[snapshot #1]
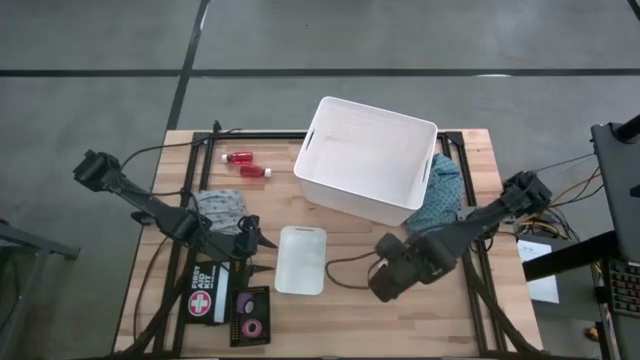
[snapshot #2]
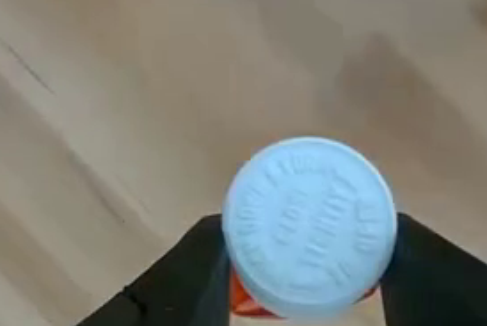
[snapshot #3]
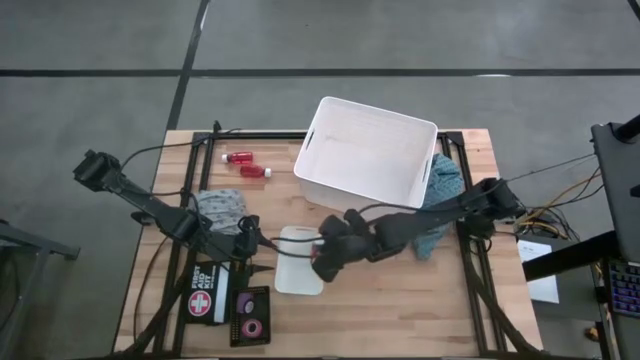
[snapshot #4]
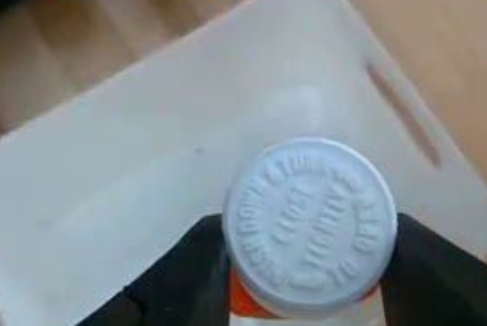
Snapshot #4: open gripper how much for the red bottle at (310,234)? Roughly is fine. 29 mm
